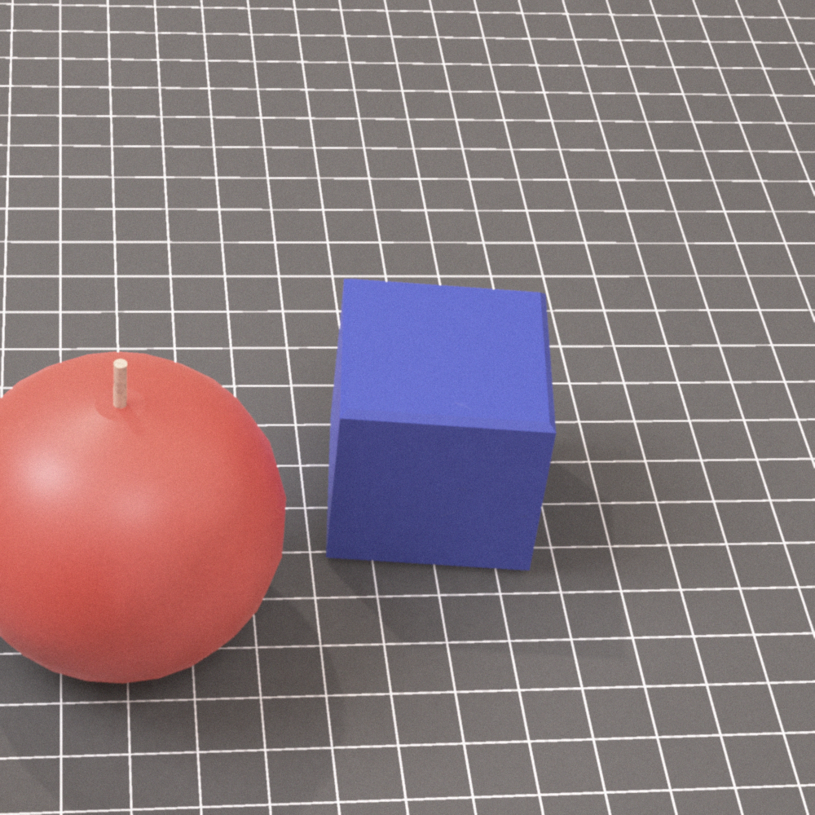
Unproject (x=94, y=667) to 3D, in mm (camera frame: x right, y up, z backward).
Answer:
(-59, -49, -413)

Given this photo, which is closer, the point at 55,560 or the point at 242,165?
the point at 55,560

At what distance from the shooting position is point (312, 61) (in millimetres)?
604

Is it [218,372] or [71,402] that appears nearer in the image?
[71,402]

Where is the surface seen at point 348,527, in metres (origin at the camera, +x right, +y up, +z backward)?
(-0.012, -0.025, -0.460)

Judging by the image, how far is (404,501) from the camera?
1.493 ft

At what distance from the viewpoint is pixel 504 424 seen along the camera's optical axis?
0.44m

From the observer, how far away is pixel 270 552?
42.0 cm

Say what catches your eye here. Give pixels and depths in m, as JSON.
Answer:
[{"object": "cube", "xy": [439, 425], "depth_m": 0.440}]

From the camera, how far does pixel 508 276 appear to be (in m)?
0.54

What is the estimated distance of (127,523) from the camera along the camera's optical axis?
39.9 cm

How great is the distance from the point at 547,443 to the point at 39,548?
10.6 centimetres

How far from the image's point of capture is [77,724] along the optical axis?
0.43m

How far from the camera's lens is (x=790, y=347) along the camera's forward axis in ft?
1.75

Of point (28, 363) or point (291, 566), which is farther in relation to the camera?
point (28, 363)

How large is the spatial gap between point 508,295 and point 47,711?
130mm

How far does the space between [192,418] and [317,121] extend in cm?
19.0

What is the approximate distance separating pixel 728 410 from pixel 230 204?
0.14 m
